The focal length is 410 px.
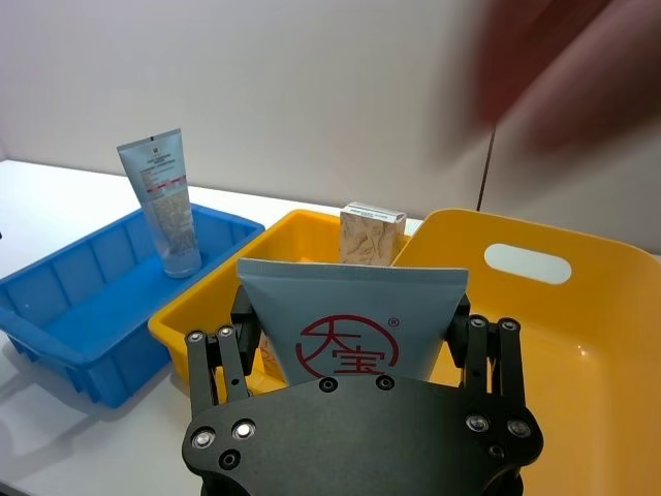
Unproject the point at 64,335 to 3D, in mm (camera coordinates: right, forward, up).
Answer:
(-259, 389, -85)

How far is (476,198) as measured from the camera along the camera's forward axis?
1.660 ft

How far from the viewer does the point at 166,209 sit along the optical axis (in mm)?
411

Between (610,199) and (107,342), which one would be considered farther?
(610,199)

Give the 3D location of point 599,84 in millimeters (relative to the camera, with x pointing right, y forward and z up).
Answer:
(267, 401, 163)

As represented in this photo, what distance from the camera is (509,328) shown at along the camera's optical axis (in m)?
0.153

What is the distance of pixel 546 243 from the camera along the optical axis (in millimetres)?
330

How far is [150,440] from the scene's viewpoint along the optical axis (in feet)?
0.986

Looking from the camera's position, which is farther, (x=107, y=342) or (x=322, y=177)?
(x=322, y=177)

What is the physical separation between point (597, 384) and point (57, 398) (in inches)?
17.22

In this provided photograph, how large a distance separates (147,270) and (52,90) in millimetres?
409

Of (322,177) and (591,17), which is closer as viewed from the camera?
(591,17)

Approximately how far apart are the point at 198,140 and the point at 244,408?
1.838ft

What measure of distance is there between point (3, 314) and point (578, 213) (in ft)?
1.934

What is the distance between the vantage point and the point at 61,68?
61.8 centimetres

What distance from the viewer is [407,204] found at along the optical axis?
54.4 centimetres

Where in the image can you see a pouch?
(352, 351)

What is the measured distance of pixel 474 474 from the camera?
9.4 centimetres
